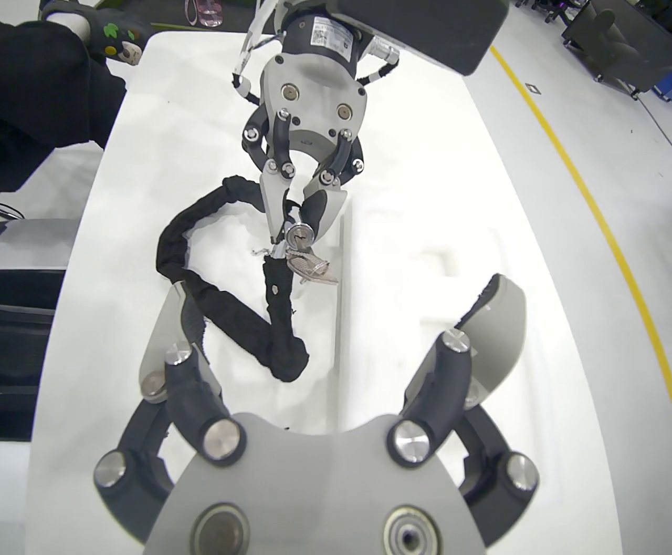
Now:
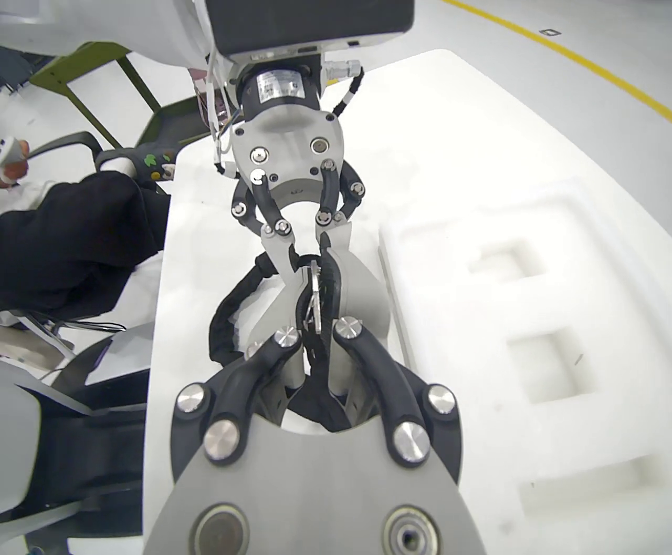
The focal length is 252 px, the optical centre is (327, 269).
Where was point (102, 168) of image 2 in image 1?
[49, 18]
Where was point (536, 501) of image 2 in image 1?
hidden
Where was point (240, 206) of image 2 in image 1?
[254, 131]
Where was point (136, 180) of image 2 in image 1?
[88, 47]
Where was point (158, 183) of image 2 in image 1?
[109, 60]
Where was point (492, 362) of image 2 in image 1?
[406, 331]
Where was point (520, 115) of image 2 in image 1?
[486, 151]
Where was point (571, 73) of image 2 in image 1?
[534, 133]
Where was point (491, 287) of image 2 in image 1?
[421, 277]
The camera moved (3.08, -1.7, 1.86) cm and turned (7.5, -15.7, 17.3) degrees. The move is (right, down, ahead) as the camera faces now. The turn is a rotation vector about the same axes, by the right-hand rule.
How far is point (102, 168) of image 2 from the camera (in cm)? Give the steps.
Same point in image 1: (49, 18)
Lens distortion: too large to triangulate
Estimated depth ≈ 60.4 cm
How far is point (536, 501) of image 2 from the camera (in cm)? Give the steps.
Same point in image 1: hidden, so can't triangulate
Estimated depth ≈ 14.7 cm
